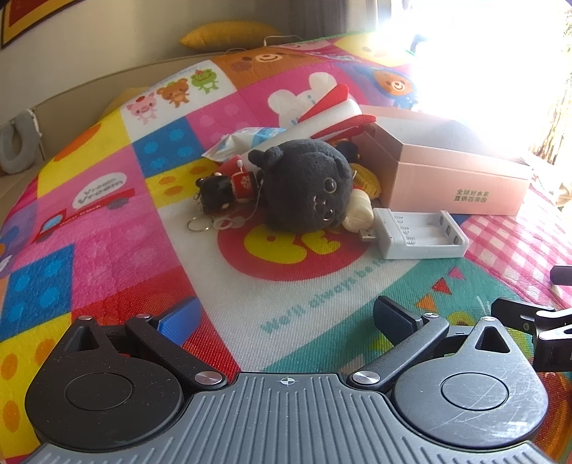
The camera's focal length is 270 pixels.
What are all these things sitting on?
A colourful patterned cloth or mat
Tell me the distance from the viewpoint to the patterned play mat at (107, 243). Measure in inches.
8.1 inches
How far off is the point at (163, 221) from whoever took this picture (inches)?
9.0 inches
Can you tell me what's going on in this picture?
A black gripper reaches in from the bottom of the view towards a cluster of small items, including a dark round object, a pale rectangular object and a pink box, on a brightly patterned covering.
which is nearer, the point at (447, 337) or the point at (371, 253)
the point at (447, 337)
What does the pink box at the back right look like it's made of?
Cardboard
